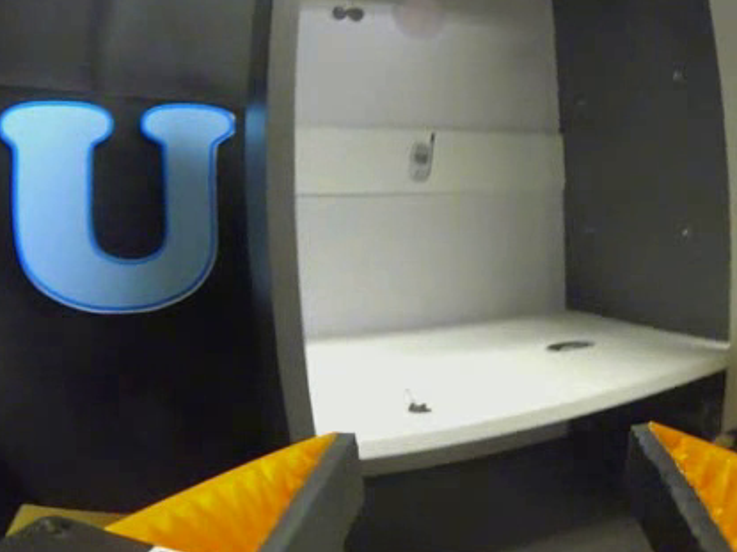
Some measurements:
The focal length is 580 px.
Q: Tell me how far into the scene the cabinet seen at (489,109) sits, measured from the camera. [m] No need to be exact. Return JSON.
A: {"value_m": 0.61}
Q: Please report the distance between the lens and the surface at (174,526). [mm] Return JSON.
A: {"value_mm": 106}
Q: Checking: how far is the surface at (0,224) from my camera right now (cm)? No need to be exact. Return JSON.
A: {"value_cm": 60}
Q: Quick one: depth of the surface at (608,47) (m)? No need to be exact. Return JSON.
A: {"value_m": 0.51}
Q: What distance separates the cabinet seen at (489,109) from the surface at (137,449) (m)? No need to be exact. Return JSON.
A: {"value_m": 0.68}
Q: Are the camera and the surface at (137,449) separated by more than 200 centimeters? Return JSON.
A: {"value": false}
